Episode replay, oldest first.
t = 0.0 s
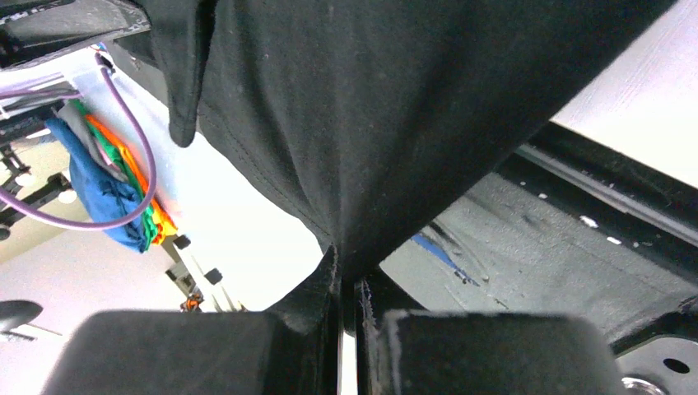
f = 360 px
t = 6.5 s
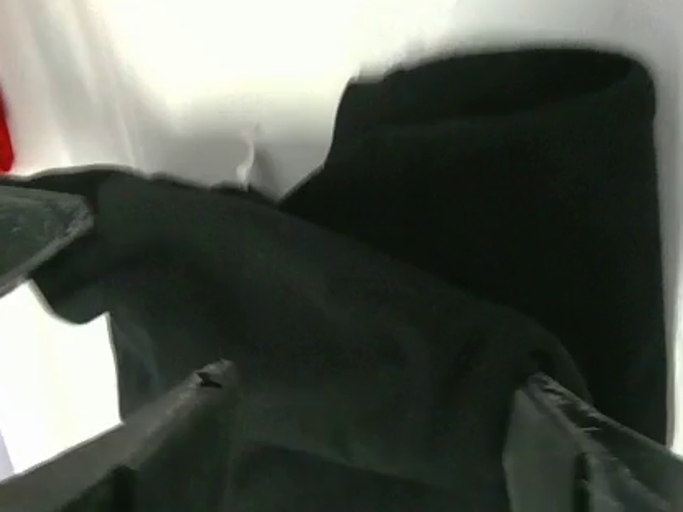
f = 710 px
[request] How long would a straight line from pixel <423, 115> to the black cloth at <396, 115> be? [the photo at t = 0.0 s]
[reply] approximately 1.2 centimeters
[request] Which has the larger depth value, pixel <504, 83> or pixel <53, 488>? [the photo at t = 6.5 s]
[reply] pixel <504, 83>
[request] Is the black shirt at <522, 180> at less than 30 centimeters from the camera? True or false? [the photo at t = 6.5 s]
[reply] true
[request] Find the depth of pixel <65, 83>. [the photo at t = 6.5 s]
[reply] approximately 37.9 centimeters
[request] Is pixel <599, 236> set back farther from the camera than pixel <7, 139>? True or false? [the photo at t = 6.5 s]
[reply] false
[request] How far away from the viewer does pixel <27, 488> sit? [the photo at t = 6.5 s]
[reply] approximately 8.2 centimeters
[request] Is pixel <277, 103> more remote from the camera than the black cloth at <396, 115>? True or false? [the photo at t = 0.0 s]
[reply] true
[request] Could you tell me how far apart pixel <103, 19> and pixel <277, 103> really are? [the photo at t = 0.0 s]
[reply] approximately 11.5 centimeters
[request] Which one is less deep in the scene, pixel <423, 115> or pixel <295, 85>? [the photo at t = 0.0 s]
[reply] pixel <423, 115>
